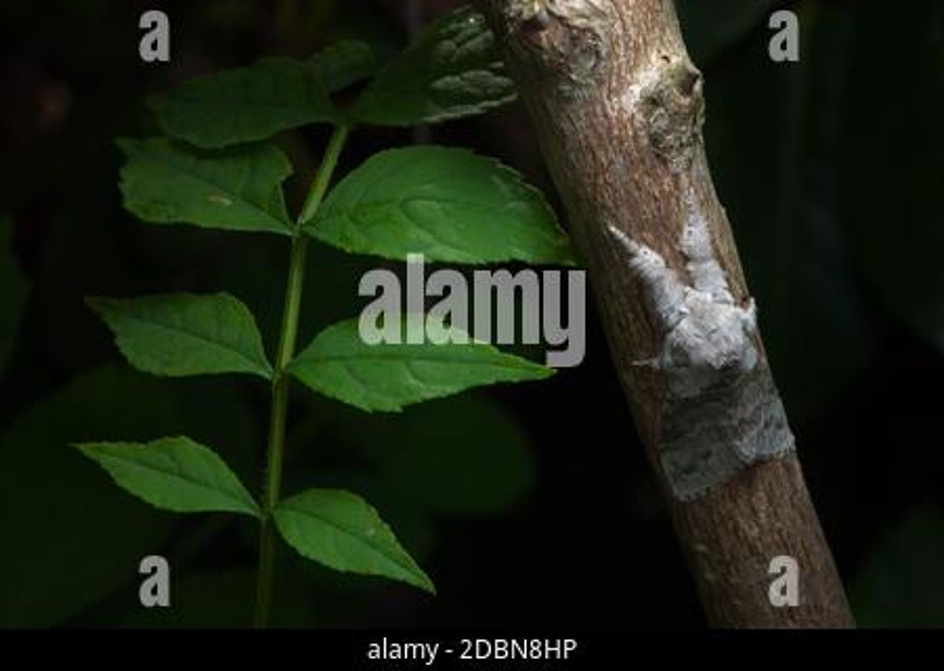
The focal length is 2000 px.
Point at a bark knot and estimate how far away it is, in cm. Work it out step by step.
Pixel: (672, 110)
Opposite edges: (666, 57), (676, 170)
Size in pixels = √((676 − 666)² + (170 − 57)²) = 113 px
Real size ≈ 1.5 cm
Depth = focal length × real size / size in pixels = 2000 × 1.5 / 113 = 26.5 cm
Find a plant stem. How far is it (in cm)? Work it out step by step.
Pixel: (284, 380)
Opposite edges: (254, 623), (342, 124)
Size in pixels = √((342 − 254)² + (623 − 124)²) = 507 px
Real size ≈ 7.6 cm
Depth = focal length × real size / size in pixels = 2000 × 7.6 / 507 = 30.0 cm
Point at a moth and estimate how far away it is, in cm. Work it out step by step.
Pixel: (708, 368)
Opposite edges: (689, 208), (731, 477)
Size in pixels = √((731 − 689)² + (477 − 208)²) = 272 px
Real size ≈ 3.8 cm
Depth = focal length × real size / size in pixels = 2000 × 3.8 / 272 = 27.9 cm
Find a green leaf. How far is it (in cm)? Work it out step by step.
Pixel: (403, 368)
Opposite edges: (290, 365), (552, 372)
Size in pixels = √((552 − 290)² + (372 − 365)²) = 262 px
Real size ≈ 3.8 cm
Depth = focal length × real size / size in pixels = 2000 × 3.8 / 262 = 29.0 cm
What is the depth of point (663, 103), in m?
0.272
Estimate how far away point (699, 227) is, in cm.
27.4
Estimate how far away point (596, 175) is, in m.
0.273
